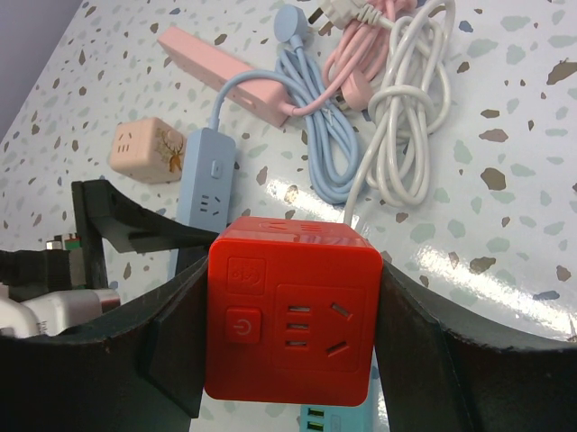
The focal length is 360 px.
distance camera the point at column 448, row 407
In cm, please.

7.0 cm

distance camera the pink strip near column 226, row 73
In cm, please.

35.7 cm

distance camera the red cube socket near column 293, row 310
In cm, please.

11.9 cm

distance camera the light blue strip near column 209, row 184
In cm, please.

34.7 cm

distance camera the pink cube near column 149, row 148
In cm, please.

36.4 cm

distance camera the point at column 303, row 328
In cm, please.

11.9 cm

